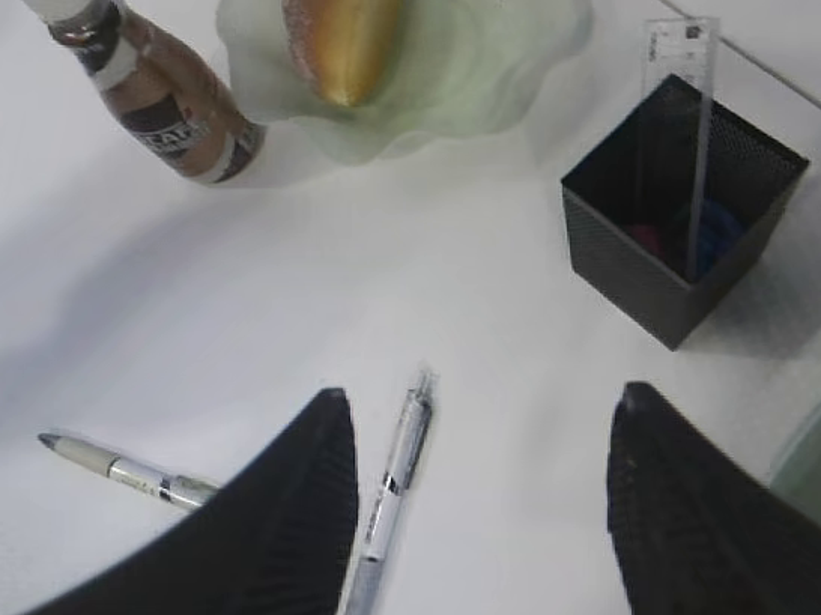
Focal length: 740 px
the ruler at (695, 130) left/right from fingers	Right 10.3 cm
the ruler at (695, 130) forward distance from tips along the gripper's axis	22.5 cm
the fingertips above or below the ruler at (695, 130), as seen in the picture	Below
